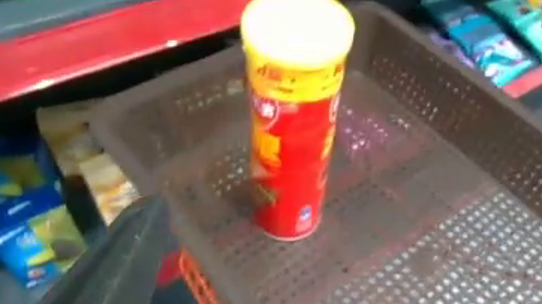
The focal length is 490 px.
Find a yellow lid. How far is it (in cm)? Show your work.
Position in the image: (297, 26)
Opposite edges: (241, 28), (354, 28)
Apparent size = 354 - 241 = 113 px
Actual size ≈ 6.9 cm
Depth = focal length × actual size / apparent size = 490 × 6.9 / 113 = 29.9 cm
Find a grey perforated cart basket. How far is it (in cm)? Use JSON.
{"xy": [494, 301], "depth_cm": 44.6}
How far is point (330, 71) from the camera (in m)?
0.302
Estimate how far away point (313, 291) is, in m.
0.434
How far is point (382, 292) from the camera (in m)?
0.440
